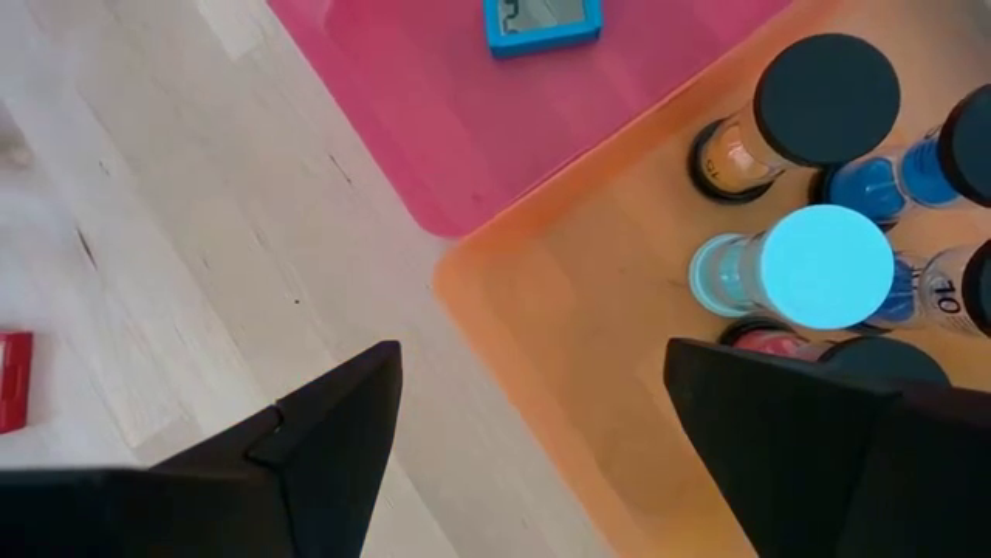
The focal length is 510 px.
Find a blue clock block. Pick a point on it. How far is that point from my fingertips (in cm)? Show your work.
Where the fingertips would meet: pixel (542, 364), depth: about 10.9 cm
Blue clock block: pixel (531, 25), depth: about 27.4 cm
Ahead = object depth - fingertip depth = 27.4 - 10.9 = 16.5 cm
Right of the fingertips: about 1.1 cm
Down from the fingertips: about -15.7 cm
Straight-line distance = sqrt(ahead^2 + right^2 + down^2) = sqrt(16.5^2 + 1.1^2 + (-15.7)^2) = 22.8 cm
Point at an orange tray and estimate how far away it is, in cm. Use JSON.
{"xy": [562, 285], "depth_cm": 28.3}
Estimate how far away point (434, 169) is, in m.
0.293
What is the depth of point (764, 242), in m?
0.179
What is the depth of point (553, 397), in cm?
28.3
